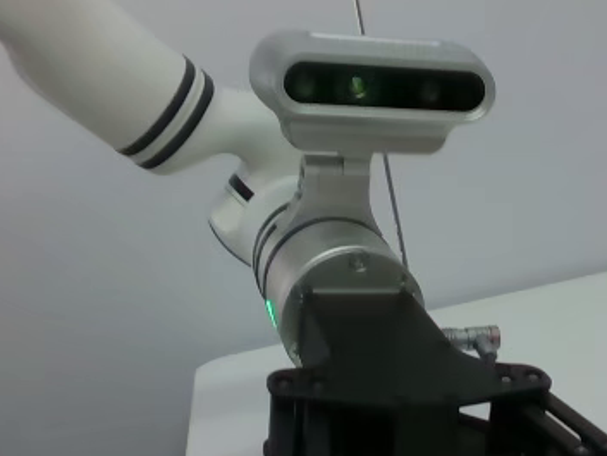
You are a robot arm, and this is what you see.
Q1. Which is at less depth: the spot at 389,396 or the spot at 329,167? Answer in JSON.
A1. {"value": "spot at 389,396"}

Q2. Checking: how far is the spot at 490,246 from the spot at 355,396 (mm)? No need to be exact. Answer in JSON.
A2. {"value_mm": 571}

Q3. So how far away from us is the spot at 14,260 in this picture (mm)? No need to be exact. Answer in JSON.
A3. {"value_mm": 865}

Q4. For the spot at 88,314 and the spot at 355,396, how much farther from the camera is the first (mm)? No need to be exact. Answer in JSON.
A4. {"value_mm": 543}

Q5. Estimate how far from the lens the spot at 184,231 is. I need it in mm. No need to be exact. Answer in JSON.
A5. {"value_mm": 867}

